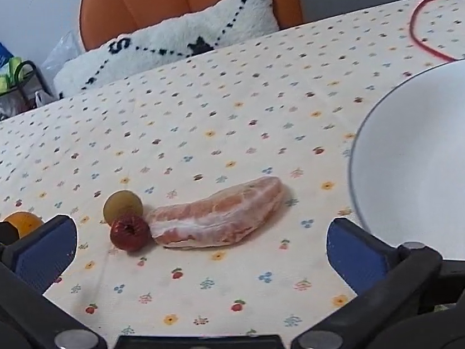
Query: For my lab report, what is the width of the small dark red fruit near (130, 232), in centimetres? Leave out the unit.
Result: 2.5
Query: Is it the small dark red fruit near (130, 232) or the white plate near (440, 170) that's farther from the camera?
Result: small dark red fruit
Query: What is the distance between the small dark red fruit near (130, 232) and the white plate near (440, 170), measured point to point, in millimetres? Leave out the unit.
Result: 192
